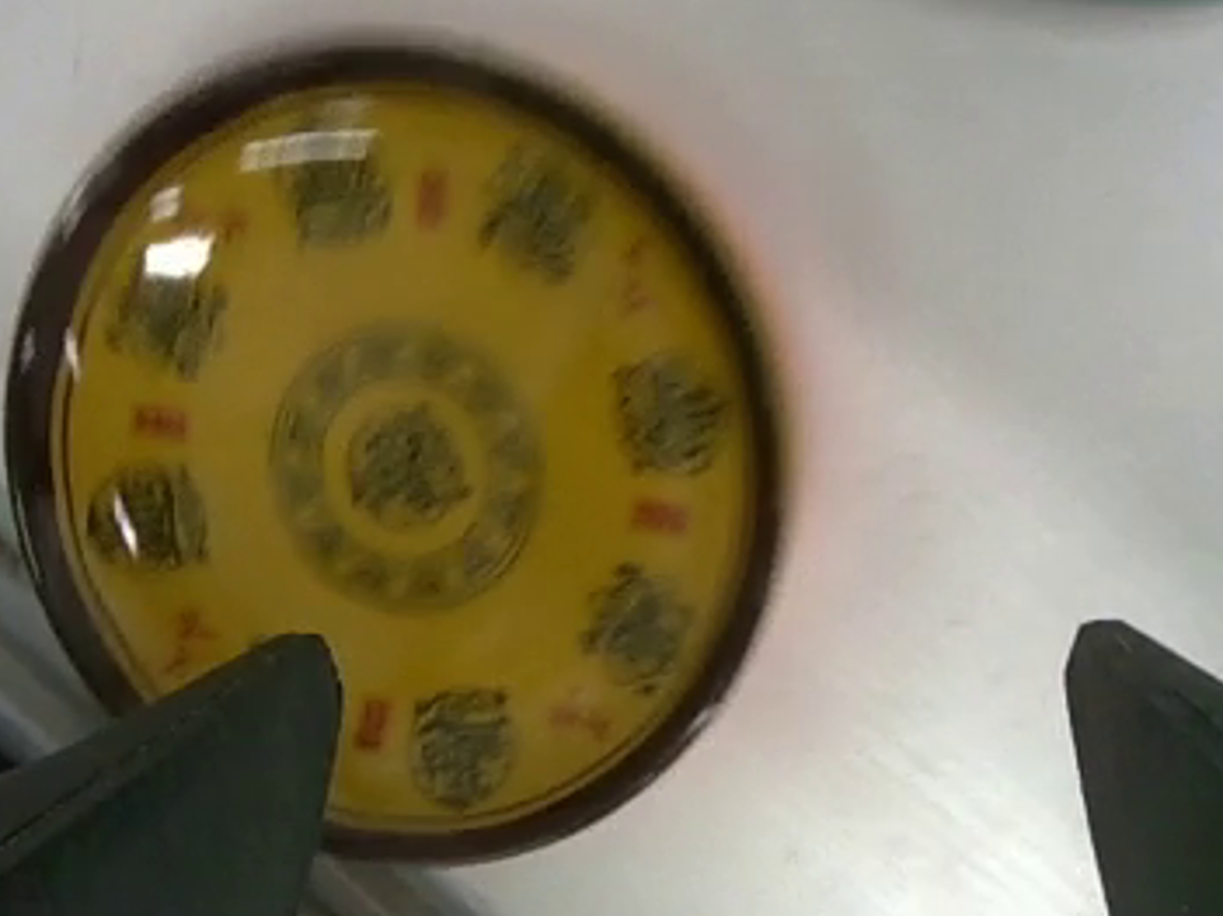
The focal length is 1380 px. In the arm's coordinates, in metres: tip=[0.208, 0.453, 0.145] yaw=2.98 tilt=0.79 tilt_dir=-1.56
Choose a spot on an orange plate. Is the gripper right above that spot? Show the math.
Orange plate: at (388, 370)
Where the gripper would land: (828, 519)
Gap right in the picture: about -0.078 m
Gap up in the picture: about 0.029 m
Picture right, in the arm's axes = (cos(yaw), sin(yaw)) = (cos(2.98), sin(2.98)) = (-0.987, 0.161)
Picture up, in the arm's axes = (-sin(yaw), cos(yaw)) = (-0.161, -0.987)
Move = gap right * picture right + gap up * picture up = -0.078 * (-0.987, 0.161) + 0.029 * (-0.161, -0.987) = (0.072, -0.041) m
Goal = tip + move = (0.208, 0.453) + (0.072, -0.041) = (0.280, 0.412) m
Length of the move = sqrt(0.072^2 + (-0.041)^2) = 0.083 m
Lined up (within 0.02 m)? 0.083 >= 0.02, so no
